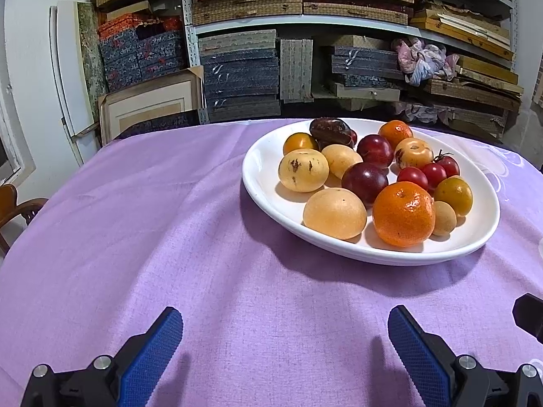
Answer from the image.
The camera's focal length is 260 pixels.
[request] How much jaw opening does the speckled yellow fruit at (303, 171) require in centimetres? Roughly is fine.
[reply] Just about 5 cm.
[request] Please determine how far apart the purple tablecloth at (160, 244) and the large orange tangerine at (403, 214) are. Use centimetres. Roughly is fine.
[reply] Approximately 18 cm.
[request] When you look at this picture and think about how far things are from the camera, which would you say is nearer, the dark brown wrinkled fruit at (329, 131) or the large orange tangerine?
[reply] The large orange tangerine is in front.
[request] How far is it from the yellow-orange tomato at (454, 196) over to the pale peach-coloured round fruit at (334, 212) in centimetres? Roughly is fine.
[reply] Around 12 cm.
